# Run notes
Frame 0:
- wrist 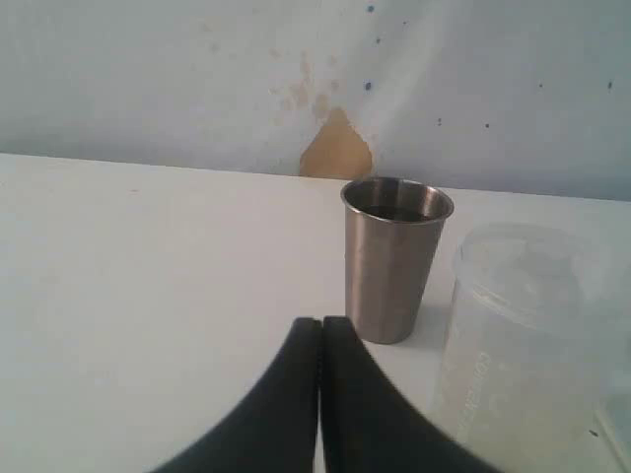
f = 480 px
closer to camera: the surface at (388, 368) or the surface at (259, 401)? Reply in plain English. Going with the surface at (259, 401).
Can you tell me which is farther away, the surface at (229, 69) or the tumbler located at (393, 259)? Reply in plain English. I think the surface at (229, 69).
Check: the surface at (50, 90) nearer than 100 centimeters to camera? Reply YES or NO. YES
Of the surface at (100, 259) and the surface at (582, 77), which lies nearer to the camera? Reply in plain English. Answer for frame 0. The surface at (100, 259) is closest.
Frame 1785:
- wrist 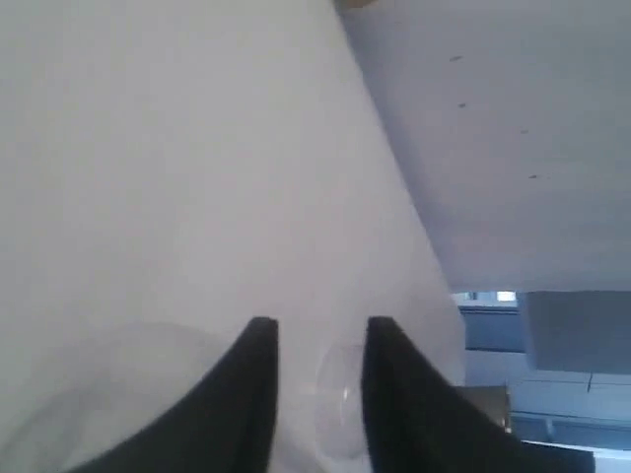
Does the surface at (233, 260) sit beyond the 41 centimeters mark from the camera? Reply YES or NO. NO
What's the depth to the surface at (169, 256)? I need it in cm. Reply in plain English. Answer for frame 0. It's roughly 51.0 centimeters from the lens.
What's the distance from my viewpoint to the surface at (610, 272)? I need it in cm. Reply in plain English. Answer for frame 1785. Roughly 81.1 centimeters from the viewpoint.
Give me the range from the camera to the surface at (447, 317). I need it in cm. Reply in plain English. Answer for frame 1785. 92.9 centimeters from the camera.
